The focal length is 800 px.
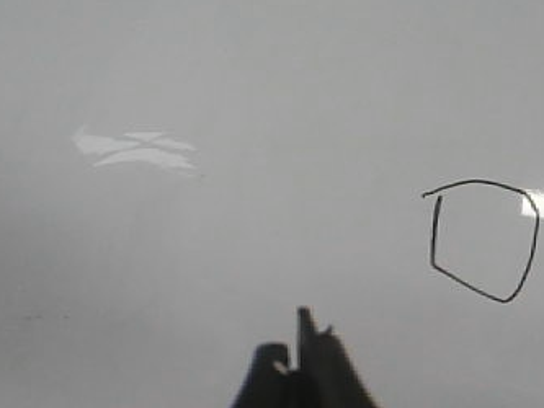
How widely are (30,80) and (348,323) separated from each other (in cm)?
26.1

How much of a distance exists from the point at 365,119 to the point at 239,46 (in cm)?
9.1

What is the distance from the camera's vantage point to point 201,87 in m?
0.48

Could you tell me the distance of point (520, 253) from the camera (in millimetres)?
408

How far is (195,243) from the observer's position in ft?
1.55

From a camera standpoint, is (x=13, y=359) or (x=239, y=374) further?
(x=13, y=359)

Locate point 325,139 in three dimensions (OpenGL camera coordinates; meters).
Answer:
(0.030, 0.036, -0.451)

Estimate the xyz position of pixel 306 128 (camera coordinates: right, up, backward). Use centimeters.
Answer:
(2.0, 4.3, -45.5)

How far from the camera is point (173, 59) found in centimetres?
48.9

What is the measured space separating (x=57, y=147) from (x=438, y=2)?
25.0cm

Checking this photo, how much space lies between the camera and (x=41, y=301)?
507mm

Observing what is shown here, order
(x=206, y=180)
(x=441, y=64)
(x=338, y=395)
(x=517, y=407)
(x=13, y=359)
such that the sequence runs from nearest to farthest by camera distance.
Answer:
1. (x=338, y=395)
2. (x=517, y=407)
3. (x=441, y=64)
4. (x=206, y=180)
5. (x=13, y=359)

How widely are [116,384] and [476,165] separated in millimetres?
245

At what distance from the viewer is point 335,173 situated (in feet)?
1.47

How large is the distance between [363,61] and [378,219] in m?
0.09

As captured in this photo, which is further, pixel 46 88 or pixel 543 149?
pixel 46 88

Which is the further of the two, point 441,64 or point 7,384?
point 7,384

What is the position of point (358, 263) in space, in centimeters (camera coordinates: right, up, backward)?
(4.7, -3.2, -43.7)

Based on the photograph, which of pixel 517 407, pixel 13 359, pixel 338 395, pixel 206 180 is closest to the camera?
pixel 338 395

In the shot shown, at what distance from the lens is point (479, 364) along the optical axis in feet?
1.35

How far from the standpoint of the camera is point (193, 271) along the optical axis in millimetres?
472

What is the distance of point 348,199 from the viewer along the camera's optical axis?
44.3cm

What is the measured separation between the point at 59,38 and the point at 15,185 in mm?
99
